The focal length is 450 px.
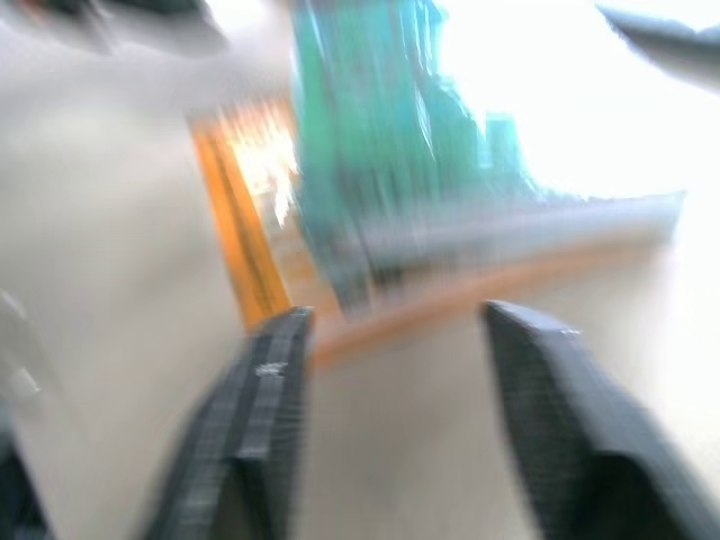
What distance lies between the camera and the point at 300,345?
0.264 ft

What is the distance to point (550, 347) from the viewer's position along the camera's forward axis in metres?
0.072

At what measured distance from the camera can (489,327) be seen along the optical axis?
3.89 inches

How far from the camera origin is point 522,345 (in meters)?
0.079

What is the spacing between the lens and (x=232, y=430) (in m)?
0.061

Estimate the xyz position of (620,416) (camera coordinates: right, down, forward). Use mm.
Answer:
(37, 20, 61)

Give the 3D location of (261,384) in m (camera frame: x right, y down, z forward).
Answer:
(-0.014, 0.017, 0.068)

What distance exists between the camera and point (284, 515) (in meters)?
0.069

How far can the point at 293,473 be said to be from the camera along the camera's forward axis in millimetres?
73

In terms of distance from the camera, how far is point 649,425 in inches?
2.37

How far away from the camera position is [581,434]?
6.0cm
